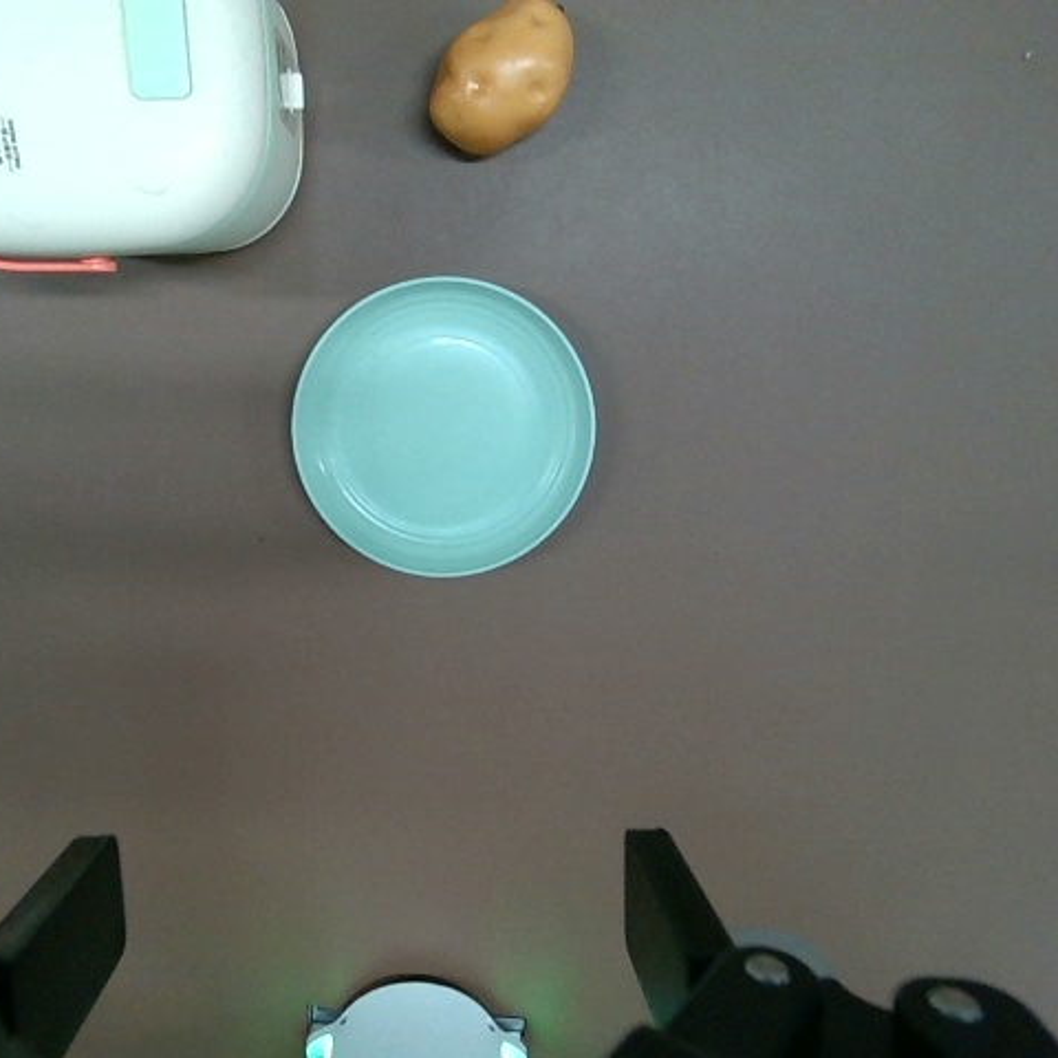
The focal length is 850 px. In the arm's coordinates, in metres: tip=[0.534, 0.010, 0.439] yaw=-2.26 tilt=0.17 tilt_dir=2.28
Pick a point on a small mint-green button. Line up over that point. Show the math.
Small mint-green button: pixel (148, 67)
Spot straight below the gripper: (440, 423)
Error right in the image ≈ -0.112 m
Error up in the image ≈ 0.183 m
Image right, in the arm's axes = (cos(yaw), sin(yaw)) = (cos(-2.26), sin(-2.26)) = (-0.636, -0.772)
Image up, in the arm's axes = (-sin(yaw), cos(yaw)) = (0.772, -0.636)
Move = error right × image right + error up × image up = -0.112 × (-0.636, -0.772) + 0.183 × (0.772, -0.636) = (0.213, -0.030) m
Target = tip + move = (0.534, 0.010) + (0.213, -0.030) = (0.747, -0.020) m
Distance to move = √(0.213² + (-0.030)²) = 0.215 m
Lined up already (within 0.02 m)? 0.215 ≥ 0.02, so no
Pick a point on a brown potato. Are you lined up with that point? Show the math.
Brown potato: pixel (505, 71)
Spot straight below the gripper: (440, 423)
Error right in the image ≈ 0.043 m
Error up in the image ≈ 0.204 m
Image right, in the arm's axes = (cos(yaw), sin(yaw)) = (cos(-2.26), sin(-2.26)) = (-0.636, -0.772)
Image up, in the arm's axes = (-sin(yaw), cos(yaw)) = (0.772, -0.636)
Move = error right × image right + error up × image up = 0.043 × (-0.636, -0.772) + 0.204 × (0.772, -0.636) = (0.130, -0.163) m
Target = tip + move = (0.534, 0.010) + (0.130, -0.163) = (0.664, -0.153) m
Distance to move = √(0.130² + (-0.163)²) = 0.208 m
Lined up (within 0.02 m)? 0.208 ≥ 0.02, so no
